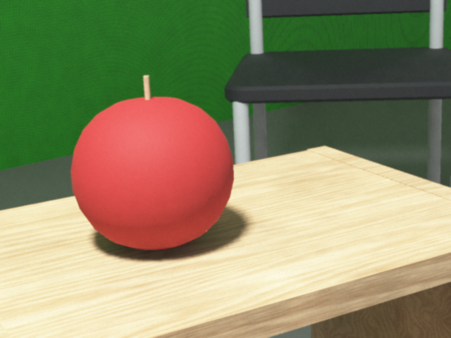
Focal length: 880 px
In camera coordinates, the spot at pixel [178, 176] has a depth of 355 mm.
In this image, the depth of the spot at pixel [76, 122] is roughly 2961 mm.
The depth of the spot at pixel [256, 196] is 456 mm.
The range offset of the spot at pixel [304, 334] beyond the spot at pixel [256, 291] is 1274 mm.
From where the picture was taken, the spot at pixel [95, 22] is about 2935 mm away.
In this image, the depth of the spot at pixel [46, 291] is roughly 349 mm.
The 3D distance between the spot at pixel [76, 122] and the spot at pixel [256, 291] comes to 2680 mm.
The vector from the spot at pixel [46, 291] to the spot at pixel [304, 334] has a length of 1308 mm.
